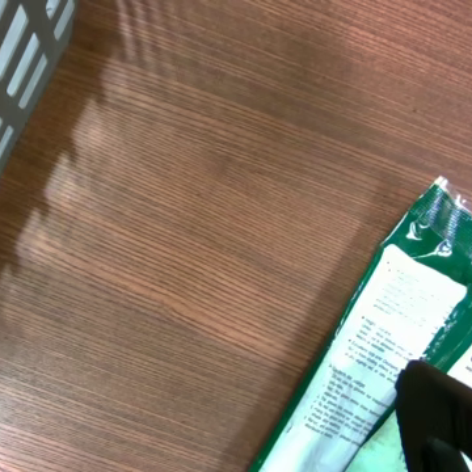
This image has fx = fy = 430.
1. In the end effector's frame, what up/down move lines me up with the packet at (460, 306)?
7.2 cm down
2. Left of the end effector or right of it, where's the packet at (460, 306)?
right
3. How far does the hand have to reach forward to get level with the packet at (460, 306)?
13.2 cm
